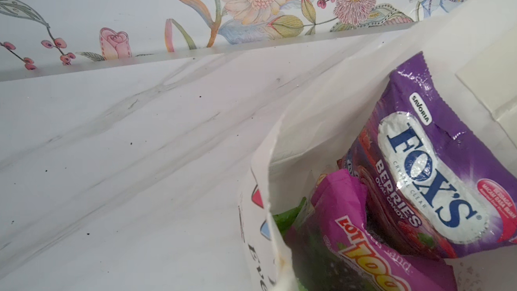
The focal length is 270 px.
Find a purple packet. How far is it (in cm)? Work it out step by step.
Location: (451, 205)
Edges: (382, 231), (484, 144)
Apparent span = √((484 − 382)² + (231 − 144)²) = 134 px
Physical span ≈ 9.5 cm
Depth = focal length × physical span ÷ apparent span = 270 × 9.5 ÷ 134 = 19.1 cm
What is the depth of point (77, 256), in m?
0.318
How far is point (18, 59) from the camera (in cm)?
43.8
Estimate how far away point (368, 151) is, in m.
0.216
